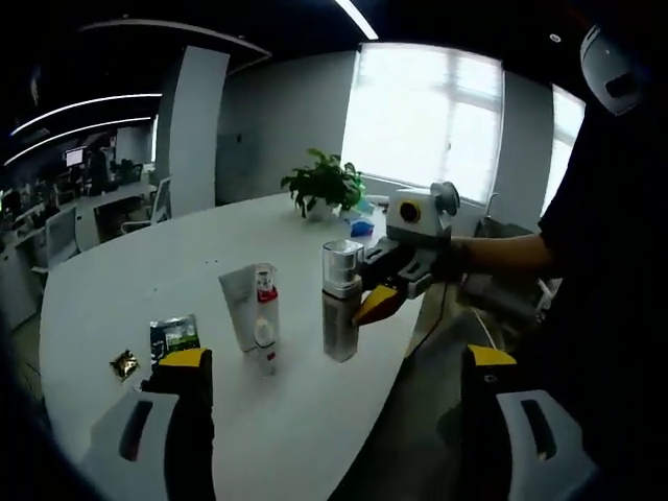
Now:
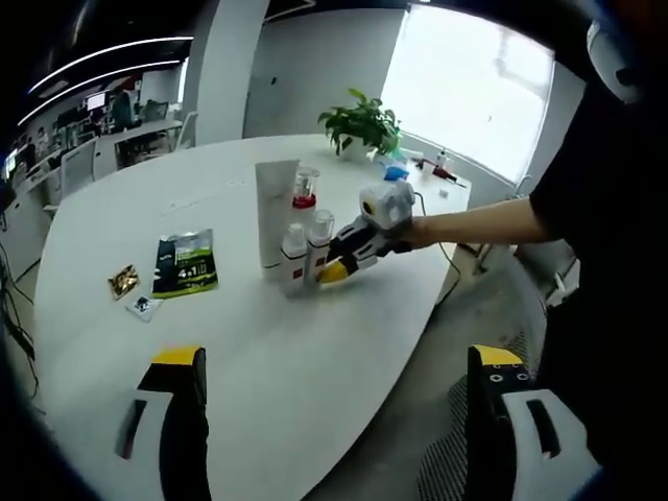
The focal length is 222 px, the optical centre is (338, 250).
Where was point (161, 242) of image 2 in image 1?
[151, 328]
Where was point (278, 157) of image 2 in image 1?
[247, 227]
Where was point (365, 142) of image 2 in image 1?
[328, 201]
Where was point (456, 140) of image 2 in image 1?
[417, 174]
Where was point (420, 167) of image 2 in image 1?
[386, 212]
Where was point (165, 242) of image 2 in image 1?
[155, 328]
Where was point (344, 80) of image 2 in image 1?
[305, 132]
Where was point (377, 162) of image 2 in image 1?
[342, 219]
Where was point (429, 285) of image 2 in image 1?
[395, 345]
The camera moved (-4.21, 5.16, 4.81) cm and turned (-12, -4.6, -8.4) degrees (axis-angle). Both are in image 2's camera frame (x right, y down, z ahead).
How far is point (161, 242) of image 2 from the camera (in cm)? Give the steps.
Match in image 1: (151, 328)
Lens distortion: too large to triangulate
Depth by eye ≈ 32.7 cm
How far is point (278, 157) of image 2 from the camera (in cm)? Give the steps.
Match in image 1: (247, 227)
Lens distortion: too large to triangulate
Depth by eye ≈ 85.6 cm
